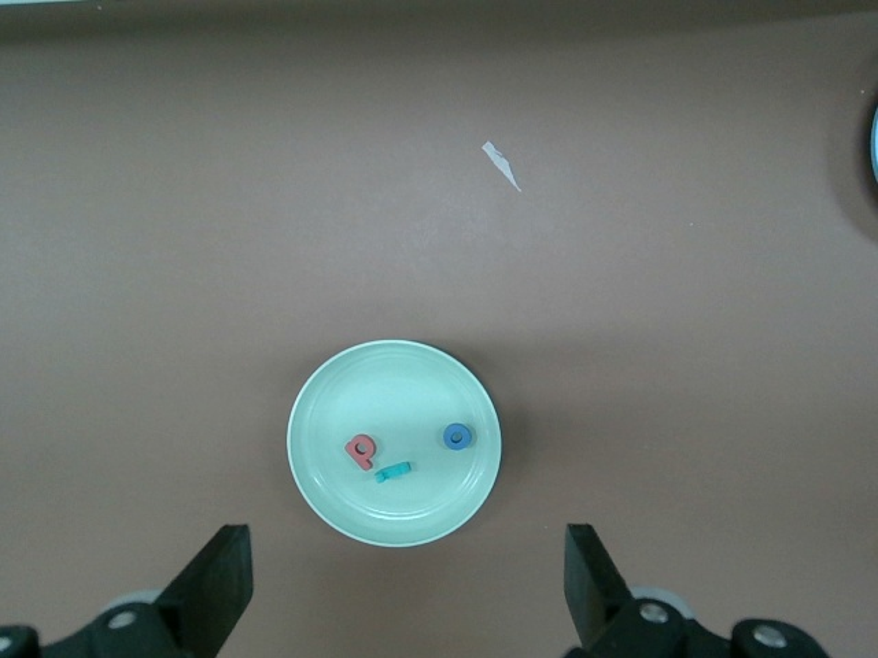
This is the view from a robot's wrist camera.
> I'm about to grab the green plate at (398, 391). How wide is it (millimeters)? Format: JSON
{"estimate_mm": 196}
